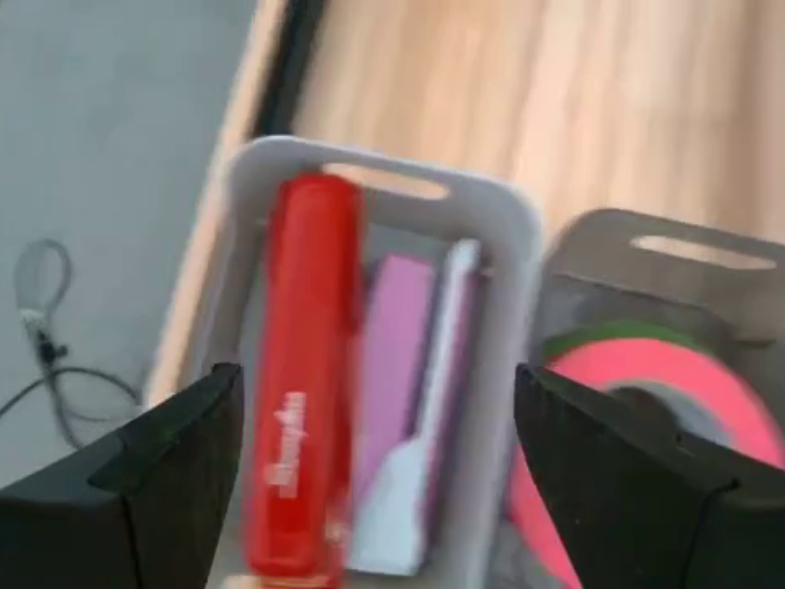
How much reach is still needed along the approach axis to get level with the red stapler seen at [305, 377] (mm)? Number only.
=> 76
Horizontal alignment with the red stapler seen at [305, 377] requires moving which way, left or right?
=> left
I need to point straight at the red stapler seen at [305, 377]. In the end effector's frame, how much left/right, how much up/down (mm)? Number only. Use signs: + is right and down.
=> -22, 37
